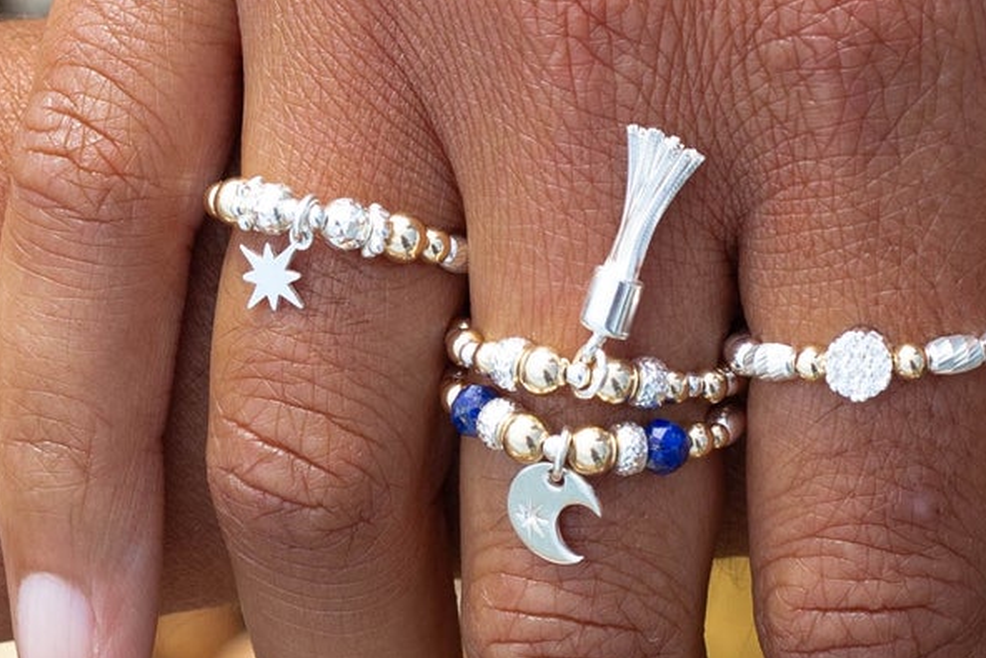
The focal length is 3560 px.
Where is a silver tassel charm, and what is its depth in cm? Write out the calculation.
Position in the image: (635, 229)
Edges: (593, 348), (668, 132)
Size in the image = √((668 − 593)² + (348 − 132)²) = 229 px
Actual size ≈ 1.5 cm
Depth = focal length × actual size ÷ size in the image = 3560 × 1.5 ÷ 229 = 23.3 cm
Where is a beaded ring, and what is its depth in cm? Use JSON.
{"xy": [883, 360], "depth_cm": 23.8}
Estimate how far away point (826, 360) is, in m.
0.238
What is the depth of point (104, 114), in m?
0.254
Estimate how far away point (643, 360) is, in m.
0.243
